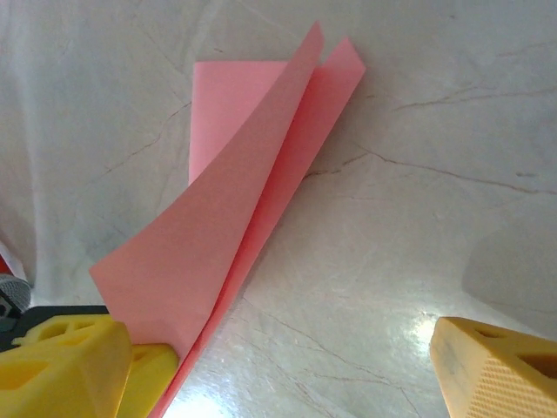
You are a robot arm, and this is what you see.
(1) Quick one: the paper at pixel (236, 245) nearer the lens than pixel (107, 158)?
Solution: Yep.
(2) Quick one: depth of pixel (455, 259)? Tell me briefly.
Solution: It's about 0.103 m away.
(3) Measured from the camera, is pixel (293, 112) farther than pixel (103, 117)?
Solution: Nope.
